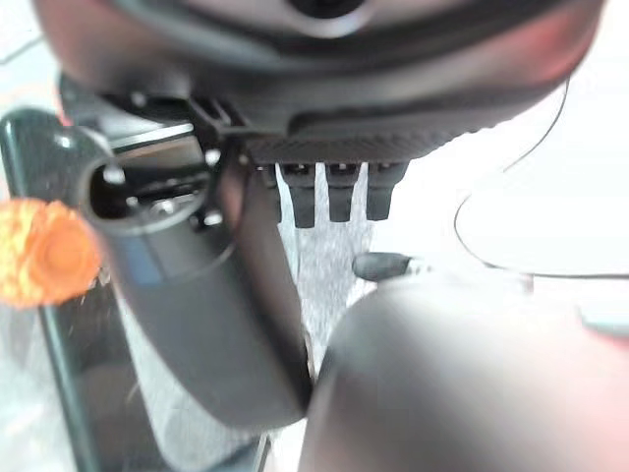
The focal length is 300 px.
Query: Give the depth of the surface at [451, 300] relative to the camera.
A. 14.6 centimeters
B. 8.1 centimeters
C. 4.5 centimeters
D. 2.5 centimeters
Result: B
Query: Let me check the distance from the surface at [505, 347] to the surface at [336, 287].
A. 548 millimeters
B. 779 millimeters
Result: A
